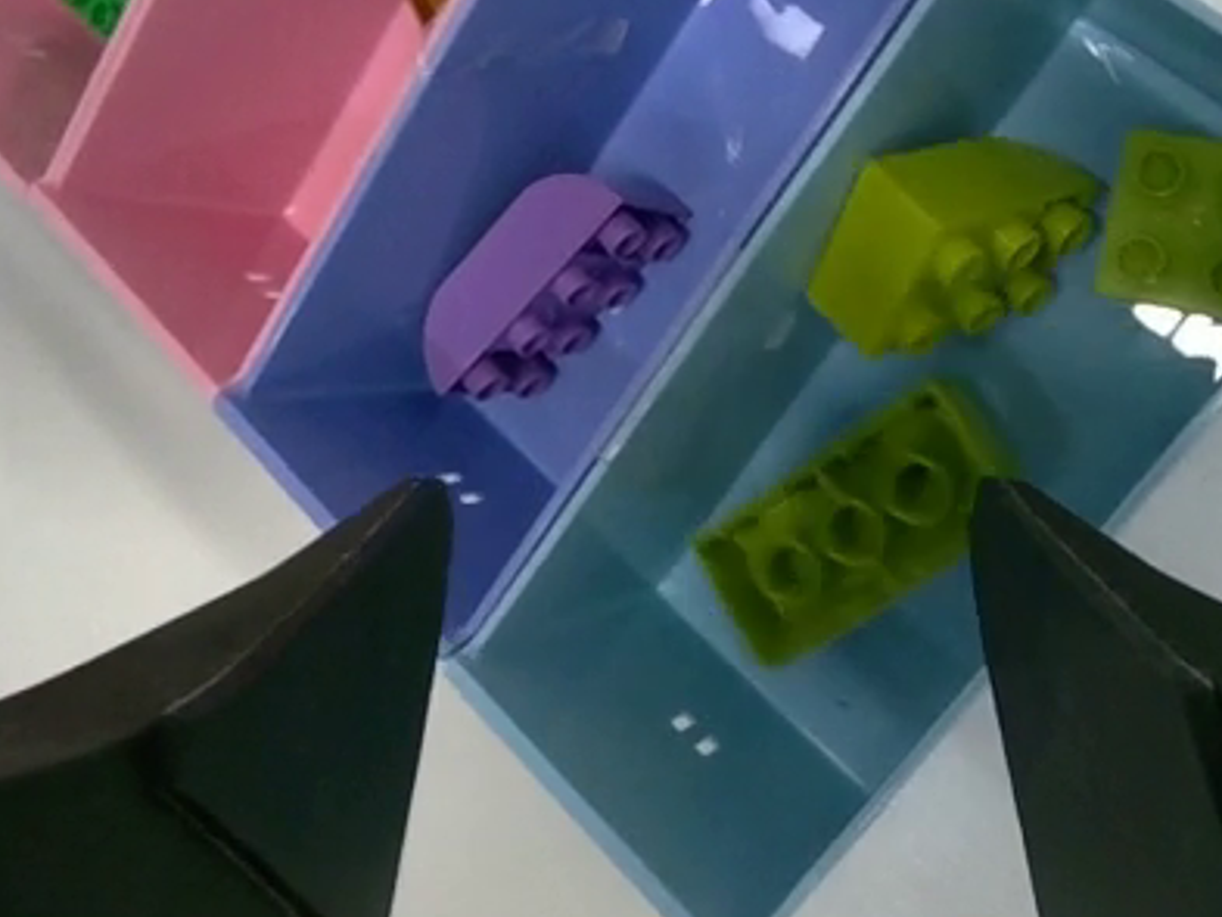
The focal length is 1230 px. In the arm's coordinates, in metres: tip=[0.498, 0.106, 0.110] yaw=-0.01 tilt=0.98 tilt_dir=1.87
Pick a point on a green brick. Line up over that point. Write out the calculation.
Green brick: at (1201, 209)
Spot straight below the gripper: (910, 468)
Error right in the image: about 0.053 m
Error up in the image: about 0.047 m
Image right, in the arm's axes = (cos(yaw), sin(yaw)) = (cos(-0.01), sin(-0.01)) = (1.000, -0.010)
Image up, in the arm's axes = (-sin(yaw), cos(yaw)) = (0.010, 1.000)
Move = error right * image right + error up * image up = 0.053 * (1.000, -0.010) + 0.047 * (0.010, 1.000) = (0.053, 0.046) m
Target = tip + move = (0.498, 0.106) + (0.053, 0.046) = (0.551, 0.152) m
Length of the move = sqrt(0.053^2 + 0.046^2) = 0.070 m
Lined up before moving (within 0.02 m)? 0.070 >= 0.02, so no
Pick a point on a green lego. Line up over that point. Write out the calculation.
Green lego: at (872, 517)
Spot straight below the gripper: (910, 468)
Error right in the image: about -0.007 m
Error up in the image: about -0.010 m
Image right, in the arm's axes = (cos(yaw), sin(yaw)) = (cos(-0.01), sin(-0.01)) = (1.000, -0.010)
Image up, in the arm's axes = (-sin(yaw), cos(yaw)) = (0.010, 1.000)
Move = error right * image right + error up * image up = -0.007 * (1.000, -0.010) + (-0.010) * (0.010, 1.000) = (-0.007, -0.010) m
Target = tip + move = (0.498, 0.106) + (-0.007, -0.010) = (0.491, 0.096) m
Length of the move = sqrt((-0.007)^2 + (-0.010)^2) = 0.012 m
Lined up before moving (within 0.02 m)? 0.012 < 0.02, so yes
